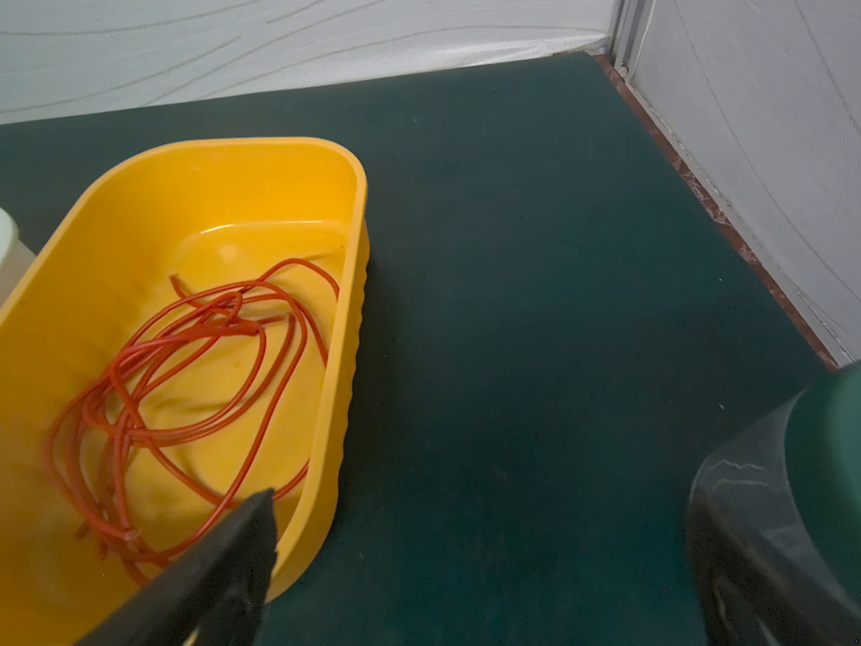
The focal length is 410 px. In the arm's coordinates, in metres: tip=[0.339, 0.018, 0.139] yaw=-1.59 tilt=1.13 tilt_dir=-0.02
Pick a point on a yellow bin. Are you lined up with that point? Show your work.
Yellow bin: at (242, 193)
Going straight down, the gripper lands at: (478, 567)
Gap right in the picture ≈ -0.161 m
Gap up in the picture ≈ 0.198 m
Picture right, in the arm's axes = (cos(yaw), sin(yaw)) = (cos(-1.59), sin(-1.59)) = (-0.019, -1.000)
Picture up, in the arm's axes = (-sin(yaw), cos(yaw)) = (1.000, -0.019)
Move = gap right × picture right + gap up × picture up = -0.161 × (-0.019, -1.000) + 0.198 × (1.000, -0.019) = (0.201, 0.157) m
New position = tip + move = (0.339, 0.018) + (0.201, 0.157) = (0.540, 0.175) m
Length of the move = √(0.201² + 0.157²) = 0.255 m
Lined up (within 0.02 m)? 0.255 ≥ 0.02, so no
